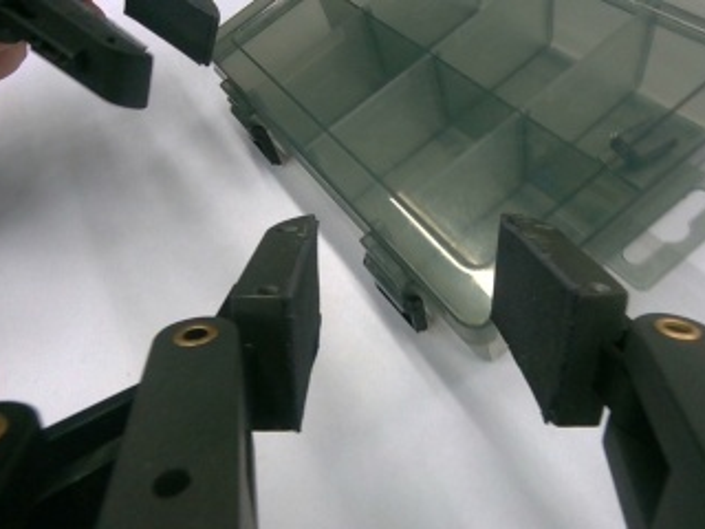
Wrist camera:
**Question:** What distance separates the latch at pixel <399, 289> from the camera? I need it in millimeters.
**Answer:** Approximately 155 mm

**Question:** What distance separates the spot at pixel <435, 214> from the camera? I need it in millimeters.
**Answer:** Approximately 150 mm

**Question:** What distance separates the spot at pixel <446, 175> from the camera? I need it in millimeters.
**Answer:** Approximately 159 mm

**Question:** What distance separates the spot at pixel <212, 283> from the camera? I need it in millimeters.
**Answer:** Approximately 224 mm

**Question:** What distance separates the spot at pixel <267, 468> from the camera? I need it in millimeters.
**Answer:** Approximately 176 mm

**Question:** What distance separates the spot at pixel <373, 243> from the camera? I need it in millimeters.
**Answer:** Approximately 157 mm

